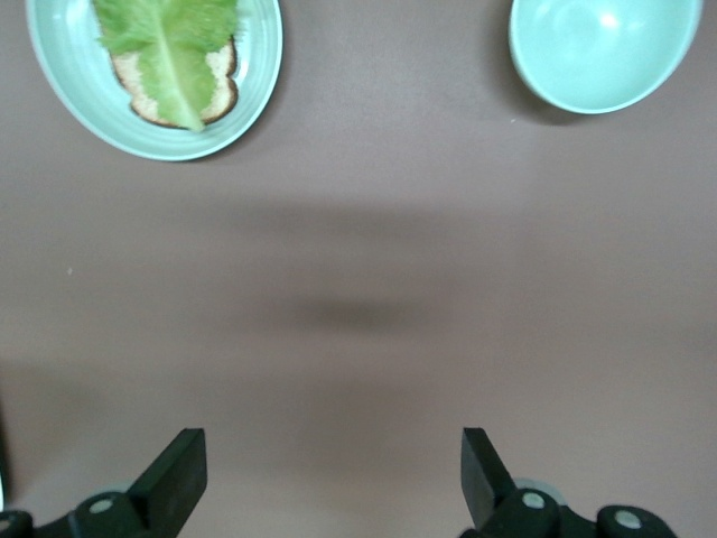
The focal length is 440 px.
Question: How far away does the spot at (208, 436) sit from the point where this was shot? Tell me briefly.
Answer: The spot at (208, 436) appears at a camera distance of 48.1 cm.

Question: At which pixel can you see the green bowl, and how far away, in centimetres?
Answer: (604, 52), 35.4 cm

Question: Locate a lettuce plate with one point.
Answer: (154, 76)

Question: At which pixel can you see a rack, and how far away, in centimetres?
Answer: There isn't a rack in this view.

